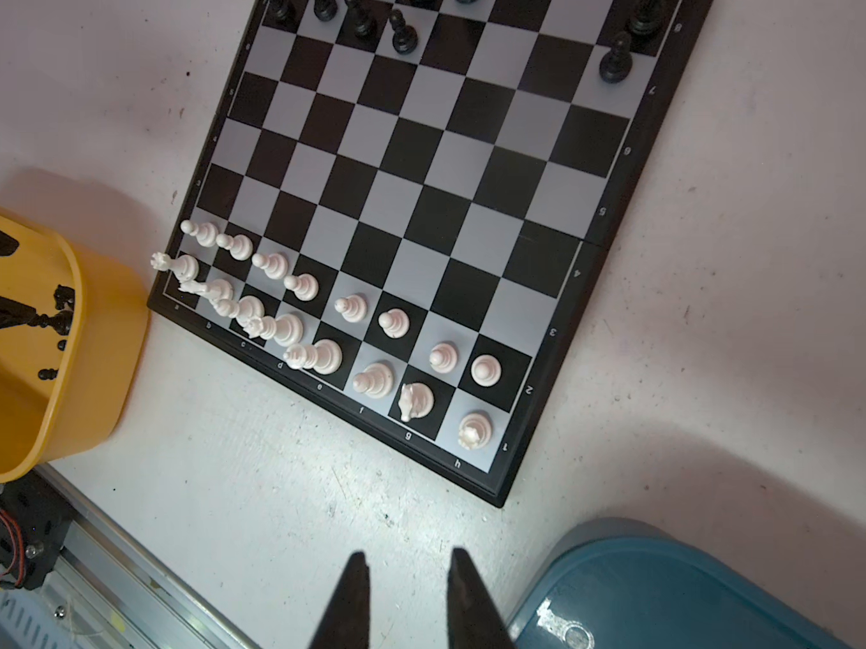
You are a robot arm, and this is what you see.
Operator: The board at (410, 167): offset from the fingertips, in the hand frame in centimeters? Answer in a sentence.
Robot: Move the gripper 0.8 cm right, 5.2 cm up and 21.4 cm forward.
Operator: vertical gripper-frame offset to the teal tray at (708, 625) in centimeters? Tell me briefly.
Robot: Around 8.2 cm down, I think.
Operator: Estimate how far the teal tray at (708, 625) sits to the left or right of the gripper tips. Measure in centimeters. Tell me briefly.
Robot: Best guess: 11.9 cm right.
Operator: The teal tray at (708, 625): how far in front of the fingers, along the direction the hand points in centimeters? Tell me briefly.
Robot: About 3.6 cm along the axis.
